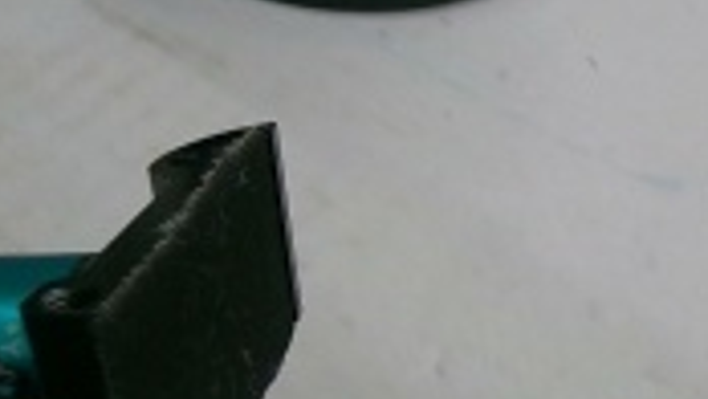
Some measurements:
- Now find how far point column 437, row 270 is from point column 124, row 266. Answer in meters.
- 0.136 meters
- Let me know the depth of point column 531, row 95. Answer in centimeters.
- 25.1 centimeters
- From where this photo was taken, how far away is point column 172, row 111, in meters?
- 0.248 meters
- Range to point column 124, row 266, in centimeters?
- 8.1 centimeters
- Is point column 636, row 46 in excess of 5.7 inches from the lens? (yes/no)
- Yes
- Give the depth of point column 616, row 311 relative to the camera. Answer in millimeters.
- 201 millimeters
